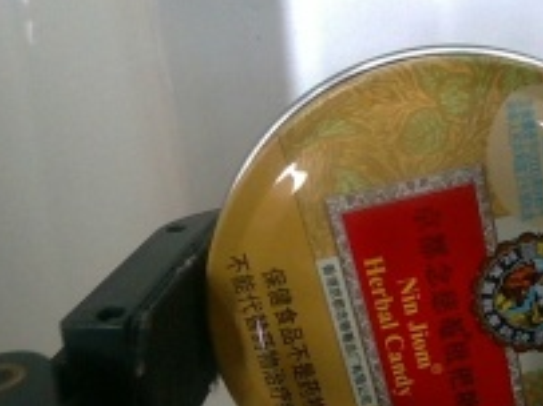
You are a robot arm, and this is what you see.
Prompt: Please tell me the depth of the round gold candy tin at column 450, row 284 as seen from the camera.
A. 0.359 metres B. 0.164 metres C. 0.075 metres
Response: C.

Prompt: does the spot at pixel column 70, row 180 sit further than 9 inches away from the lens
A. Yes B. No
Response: B.

